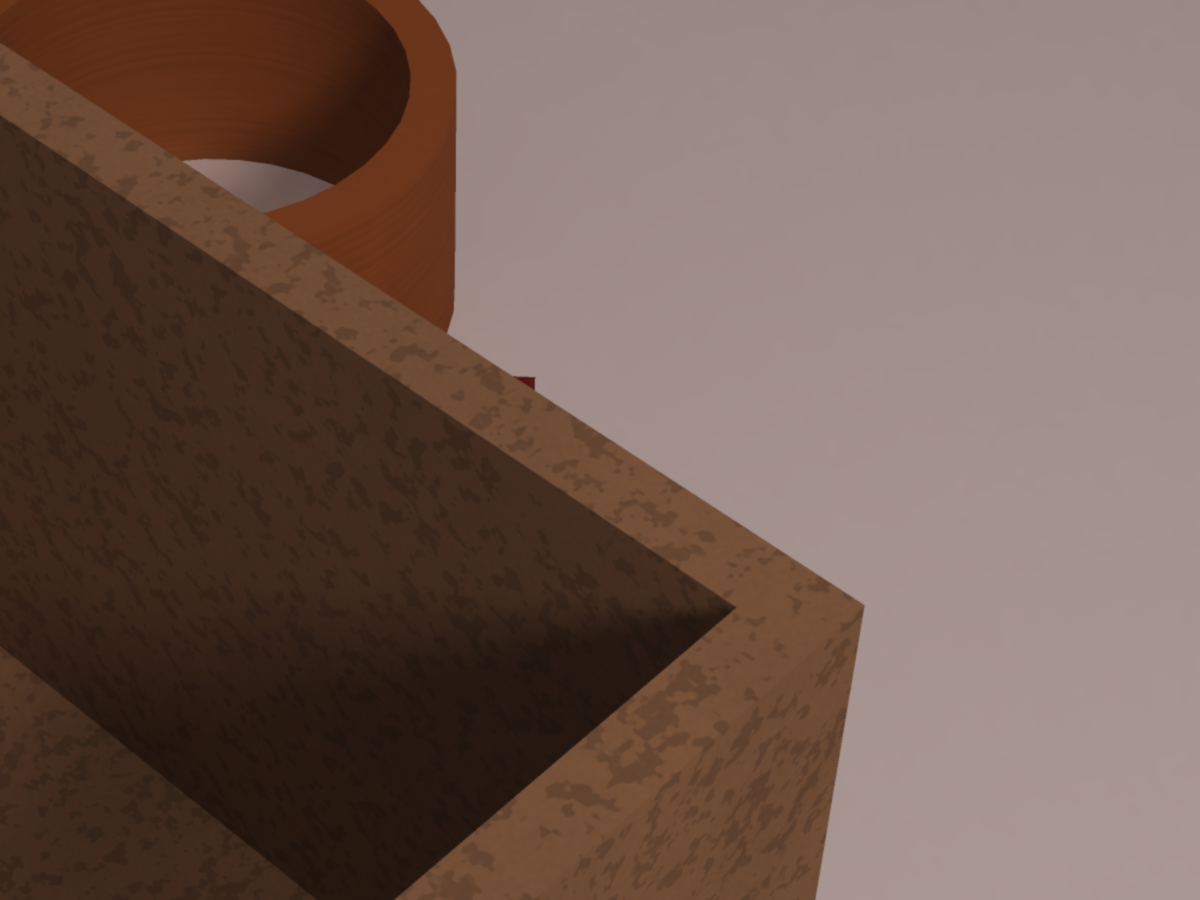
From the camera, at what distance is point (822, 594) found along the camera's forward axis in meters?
0.29

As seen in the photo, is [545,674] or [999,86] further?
[999,86]

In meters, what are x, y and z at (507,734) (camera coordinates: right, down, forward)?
(-0.011, 0.035, 0.337)

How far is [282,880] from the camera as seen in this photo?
0.40 m

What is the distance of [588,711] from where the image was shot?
321 mm

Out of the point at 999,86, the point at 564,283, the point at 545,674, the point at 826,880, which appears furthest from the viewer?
the point at 999,86

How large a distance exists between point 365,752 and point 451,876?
10.5 cm

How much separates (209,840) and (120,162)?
0.388ft

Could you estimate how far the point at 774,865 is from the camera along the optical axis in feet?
1.02

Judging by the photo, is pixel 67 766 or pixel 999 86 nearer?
pixel 67 766

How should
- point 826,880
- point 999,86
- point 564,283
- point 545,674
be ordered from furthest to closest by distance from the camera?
point 999,86, point 564,283, point 826,880, point 545,674

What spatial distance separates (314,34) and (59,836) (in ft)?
0.54

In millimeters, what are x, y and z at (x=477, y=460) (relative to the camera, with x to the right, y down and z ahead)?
(-14, 1, 309)

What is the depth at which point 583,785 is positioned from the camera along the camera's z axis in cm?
27.2

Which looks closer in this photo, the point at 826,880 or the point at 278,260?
the point at 278,260

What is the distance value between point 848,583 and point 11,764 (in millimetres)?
139

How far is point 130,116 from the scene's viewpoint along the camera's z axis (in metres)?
0.52

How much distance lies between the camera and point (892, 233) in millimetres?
520

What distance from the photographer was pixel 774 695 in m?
0.28

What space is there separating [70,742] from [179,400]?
0.09 metres

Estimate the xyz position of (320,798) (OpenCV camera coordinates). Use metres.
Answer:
(-0.039, 0.049, 0.383)

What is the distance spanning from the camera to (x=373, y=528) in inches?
13.12

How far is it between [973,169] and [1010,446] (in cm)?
7.7
